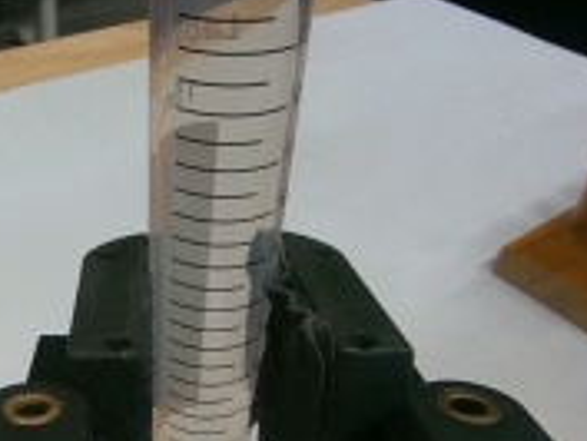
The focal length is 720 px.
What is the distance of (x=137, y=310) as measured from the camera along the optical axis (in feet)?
0.266

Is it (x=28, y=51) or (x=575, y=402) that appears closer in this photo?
(x=575, y=402)

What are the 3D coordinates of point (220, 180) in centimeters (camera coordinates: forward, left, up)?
(7.4, 0.8, 0.4)

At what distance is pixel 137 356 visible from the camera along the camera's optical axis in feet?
0.238

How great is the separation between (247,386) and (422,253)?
0.276 m

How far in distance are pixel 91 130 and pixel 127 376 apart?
1.145 feet

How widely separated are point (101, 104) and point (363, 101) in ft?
0.555

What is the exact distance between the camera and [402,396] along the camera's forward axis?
0.077 m

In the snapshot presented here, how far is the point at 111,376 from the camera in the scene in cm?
7.2

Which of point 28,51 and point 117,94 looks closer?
point 117,94

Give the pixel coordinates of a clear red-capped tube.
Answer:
(230, 207)

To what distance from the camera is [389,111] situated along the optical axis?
0.482m

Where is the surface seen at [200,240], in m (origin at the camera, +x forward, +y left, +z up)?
(0.078, 0.010, -0.002)

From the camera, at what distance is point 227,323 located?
86mm

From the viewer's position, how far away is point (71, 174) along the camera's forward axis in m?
0.362

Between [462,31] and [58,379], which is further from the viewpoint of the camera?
[462,31]

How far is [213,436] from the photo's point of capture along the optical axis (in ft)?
0.312

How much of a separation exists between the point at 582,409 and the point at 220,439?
0.773 feet
